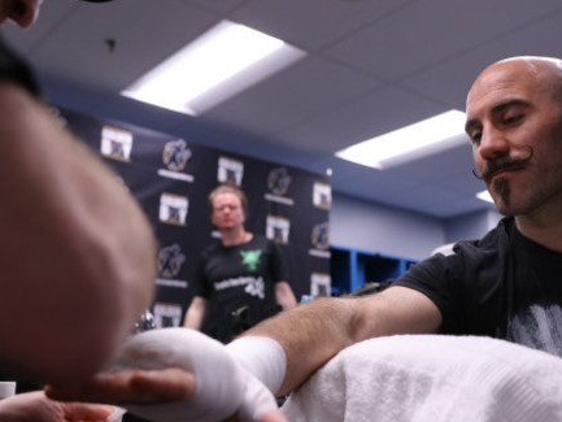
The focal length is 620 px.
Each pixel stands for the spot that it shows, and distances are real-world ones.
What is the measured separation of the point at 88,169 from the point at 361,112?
4.14 m

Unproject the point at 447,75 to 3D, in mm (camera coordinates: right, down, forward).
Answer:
(1030, -835, 3868)

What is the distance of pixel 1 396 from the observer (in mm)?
1110

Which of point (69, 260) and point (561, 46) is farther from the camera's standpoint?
point (561, 46)

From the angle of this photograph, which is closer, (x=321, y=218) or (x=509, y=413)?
(x=509, y=413)

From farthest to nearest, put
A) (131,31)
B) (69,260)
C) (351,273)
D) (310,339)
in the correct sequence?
(351,273), (131,31), (310,339), (69,260)

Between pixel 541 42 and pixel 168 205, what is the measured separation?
246cm

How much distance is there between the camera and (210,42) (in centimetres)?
355

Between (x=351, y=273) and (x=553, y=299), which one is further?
(x=351, y=273)

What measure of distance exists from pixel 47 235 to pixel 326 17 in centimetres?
313

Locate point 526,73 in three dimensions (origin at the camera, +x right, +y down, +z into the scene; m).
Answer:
(0.55, -0.31, 1.40)

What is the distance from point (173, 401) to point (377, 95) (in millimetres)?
3849

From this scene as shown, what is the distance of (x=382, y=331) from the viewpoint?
3.52ft

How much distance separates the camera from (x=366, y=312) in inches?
42.7

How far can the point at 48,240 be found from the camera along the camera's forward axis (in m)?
0.32

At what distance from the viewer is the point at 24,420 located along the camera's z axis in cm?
66

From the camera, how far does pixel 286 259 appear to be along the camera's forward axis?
462 cm

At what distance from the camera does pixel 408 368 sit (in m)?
0.63

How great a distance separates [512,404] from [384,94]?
3.73 metres

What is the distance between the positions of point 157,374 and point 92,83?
12.5 ft

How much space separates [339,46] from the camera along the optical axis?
354 centimetres

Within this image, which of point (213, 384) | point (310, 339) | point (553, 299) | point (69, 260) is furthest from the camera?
point (553, 299)

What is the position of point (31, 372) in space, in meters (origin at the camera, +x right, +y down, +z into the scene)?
(-0.14, 0.09, 0.34)
